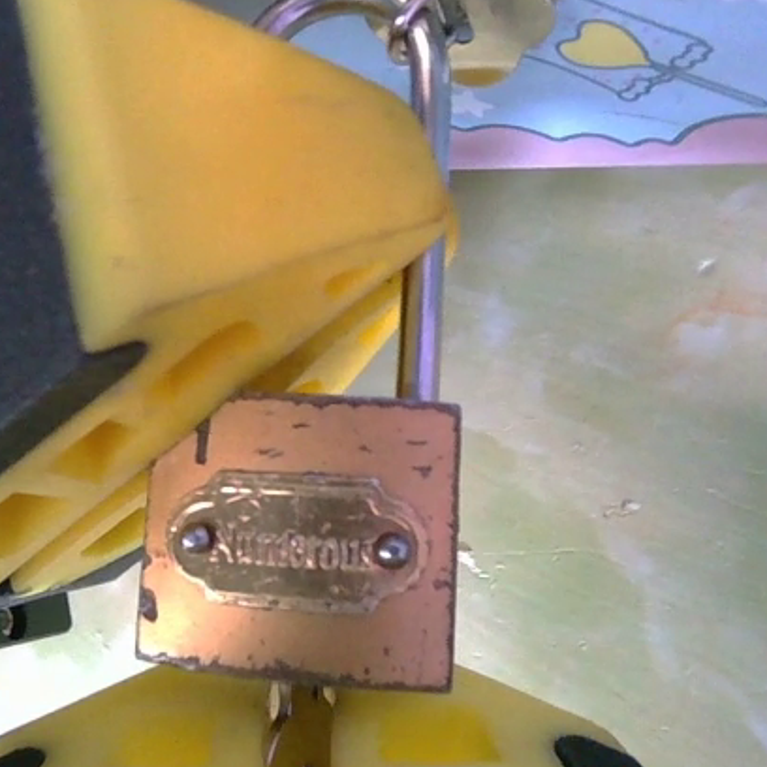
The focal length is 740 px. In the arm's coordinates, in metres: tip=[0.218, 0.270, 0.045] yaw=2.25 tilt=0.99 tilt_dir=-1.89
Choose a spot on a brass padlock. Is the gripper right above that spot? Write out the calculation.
Brass padlock: at (299, 544)
Going straight down, the gripper lands at: (299, 662)
Offset right in the image ~ 0.024 m
Offset up in the image ~ 0.010 m
Image right, in the arm's axes = (cos(yaw), sin(yaw)) = (cos(2.25), sin(2.25)) = (-0.628, 0.778)
Image up, in the arm's axes = (-sin(yaw), cos(yaw)) = (-0.778, -0.628)
Move = offset right * image right + offset up * image up = 0.024 * (-0.628, 0.778) + 0.010 * (-0.778, -0.628) = (-0.023, 0.012) m
New position = tip + move = (0.218, 0.270) + (-0.023, 0.012) = (0.195, 0.282) m
Length of the move = sqrt((-0.023)**2 + 0.012**2) = 0.026 m
Lined up (within 0.02 m)? 0.026 >= 0.02, so no
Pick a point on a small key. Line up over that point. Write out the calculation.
Small key: at (299, 760)
Going straight down, the gripper lands at: (299, 662)
Offset right in the image ~ 0.009 m
Offset up in the image ~ -0.009 m
Image right, in the arm's axes = (cos(yaw), sin(yaw)) = (cos(2.25), sin(2.25)) = (-0.628, 0.778)
Image up, in the arm's axes = (-sin(yaw), cos(yaw)) = (-0.778, -0.628)
Move = offset right * image right + offset up * image up = 0.009 * (-0.628, 0.778) + (-0.009) * (-0.778, -0.628) = (0.001, 0.013) m
New position = tip + move = (0.218, 0.270) + (0.001, 0.013) = (0.219, 0.283) m
Length of the move = sqrt(0.001**2 + 0.013**2) = 0.013 m
Lined up to begin with (within 0.02 m)? 0.013 < 0.02, so yes
